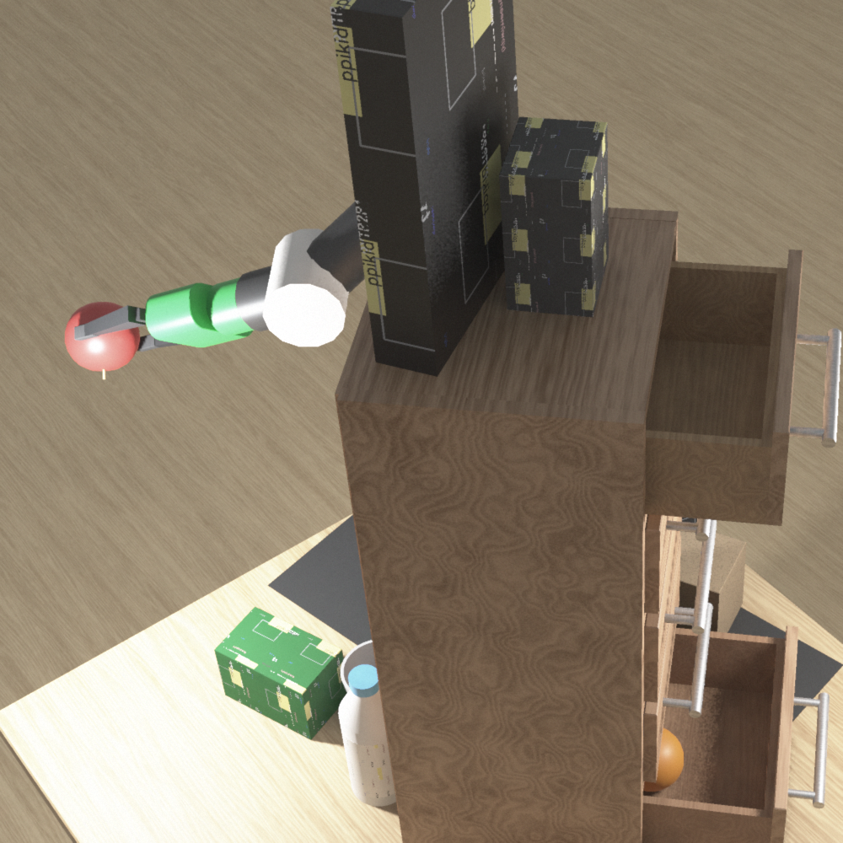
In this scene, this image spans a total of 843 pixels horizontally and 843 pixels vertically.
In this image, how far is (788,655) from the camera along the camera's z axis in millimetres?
1756

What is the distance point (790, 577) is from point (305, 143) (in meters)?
1.636

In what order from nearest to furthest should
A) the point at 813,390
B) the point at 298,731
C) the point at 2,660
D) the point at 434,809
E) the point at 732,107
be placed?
the point at 434,809
the point at 298,731
the point at 2,660
the point at 813,390
the point at 732,107

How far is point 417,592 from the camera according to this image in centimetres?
148.9

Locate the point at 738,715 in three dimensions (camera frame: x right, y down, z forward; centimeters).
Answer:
(32.4, 30.1, 183.0)

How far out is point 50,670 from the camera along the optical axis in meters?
2.961

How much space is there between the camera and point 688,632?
1.812 m

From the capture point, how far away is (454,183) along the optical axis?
1305mm

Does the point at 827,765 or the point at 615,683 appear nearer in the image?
the point at 615,683

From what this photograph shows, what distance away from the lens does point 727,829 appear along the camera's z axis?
1.670 metres

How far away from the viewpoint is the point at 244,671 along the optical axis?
1862 millimetres

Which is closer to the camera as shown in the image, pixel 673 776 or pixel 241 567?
pixel 673 776

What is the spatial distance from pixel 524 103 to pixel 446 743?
2.675 meters

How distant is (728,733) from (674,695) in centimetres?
7.1

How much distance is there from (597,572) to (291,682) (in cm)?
51.0

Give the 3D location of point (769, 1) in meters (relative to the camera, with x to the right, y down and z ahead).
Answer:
(0.843, -1.018, 4.330)

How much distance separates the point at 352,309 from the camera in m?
3.591
